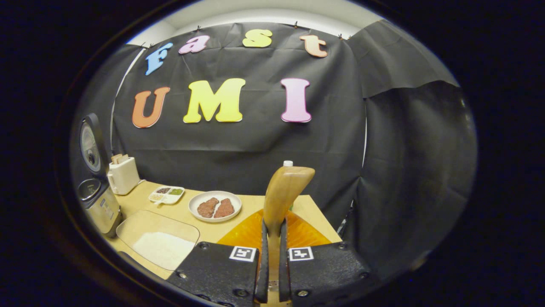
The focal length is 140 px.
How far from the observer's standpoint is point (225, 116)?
27.51 inches

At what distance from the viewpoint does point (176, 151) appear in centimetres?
65.7

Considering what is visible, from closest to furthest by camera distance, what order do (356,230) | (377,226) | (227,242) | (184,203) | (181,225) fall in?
(227,242), (181,225), (184,203), (377,226), (356,230)

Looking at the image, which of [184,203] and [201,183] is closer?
[184,203]

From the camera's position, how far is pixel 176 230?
281mm

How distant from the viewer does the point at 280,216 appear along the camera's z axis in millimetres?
99

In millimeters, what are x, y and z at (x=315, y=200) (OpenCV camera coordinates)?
(280, 316, 814)

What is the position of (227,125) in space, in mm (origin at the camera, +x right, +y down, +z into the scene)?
(-245, -195, 707)

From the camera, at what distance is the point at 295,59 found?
658 mm

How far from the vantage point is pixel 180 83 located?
0.590m

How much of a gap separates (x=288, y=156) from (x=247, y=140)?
0.807ft

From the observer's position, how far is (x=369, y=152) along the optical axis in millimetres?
705

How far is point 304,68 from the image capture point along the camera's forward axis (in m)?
0.674

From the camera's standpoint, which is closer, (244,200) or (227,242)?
(227,242)

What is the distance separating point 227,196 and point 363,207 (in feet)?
2.761

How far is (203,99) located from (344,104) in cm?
85.3

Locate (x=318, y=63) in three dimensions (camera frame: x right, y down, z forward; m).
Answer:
(0.301, -0.692, 0.663)

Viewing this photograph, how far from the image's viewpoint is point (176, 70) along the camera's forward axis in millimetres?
551

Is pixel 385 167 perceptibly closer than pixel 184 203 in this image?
No

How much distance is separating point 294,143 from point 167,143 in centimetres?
75.1

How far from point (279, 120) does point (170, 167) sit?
0.716 m

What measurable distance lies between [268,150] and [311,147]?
24.8 centimetres

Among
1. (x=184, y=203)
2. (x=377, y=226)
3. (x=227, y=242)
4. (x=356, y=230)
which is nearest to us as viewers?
(x=227, y=242)
